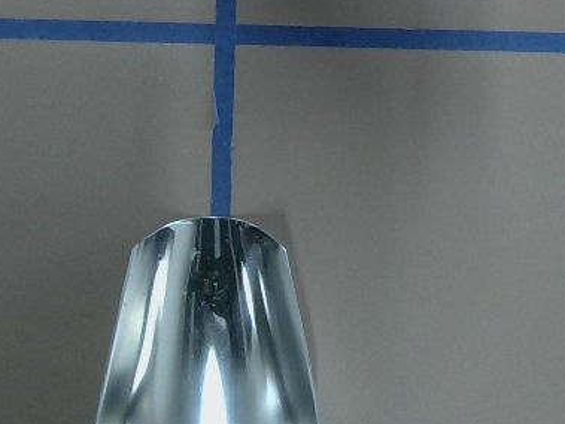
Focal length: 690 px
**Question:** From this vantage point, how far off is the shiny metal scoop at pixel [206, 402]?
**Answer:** 12.0 inches

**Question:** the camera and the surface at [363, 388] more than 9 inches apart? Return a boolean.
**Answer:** true

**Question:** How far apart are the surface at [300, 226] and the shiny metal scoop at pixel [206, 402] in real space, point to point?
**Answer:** 3.6 inches

